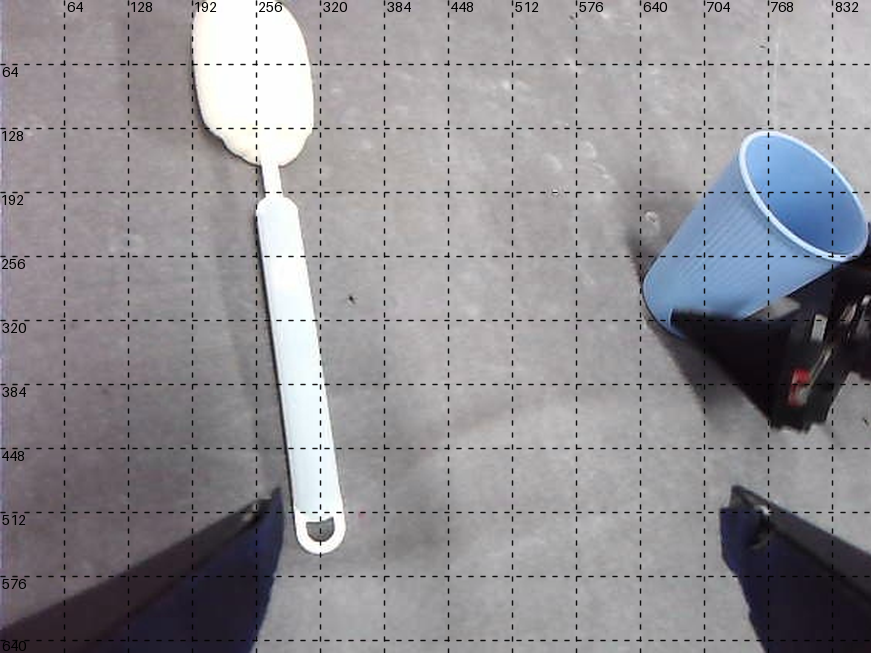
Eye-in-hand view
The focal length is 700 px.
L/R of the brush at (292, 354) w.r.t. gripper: Left.
